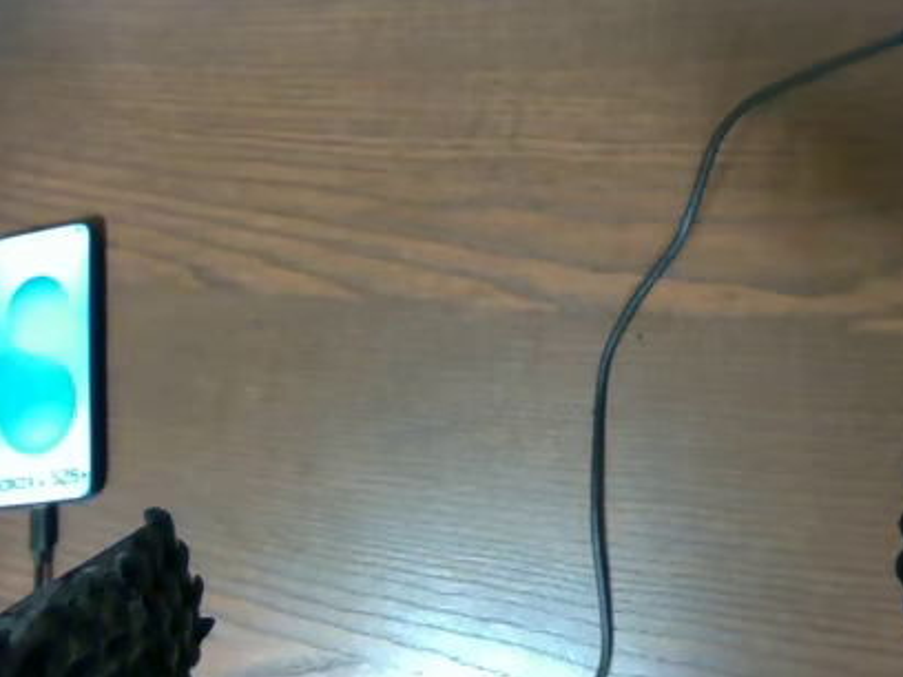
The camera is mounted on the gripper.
<question>Would moving the gripper 9.1 inches in its pointing direction leave it still before the phone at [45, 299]?</question>
<answer>Yes.</answer>
<question>For alignment with the phone, would you move the gripper left or right? Reply in plain English.</question>
<answer>Aligning the TCP with the phone requires a shift to the left.</answer>
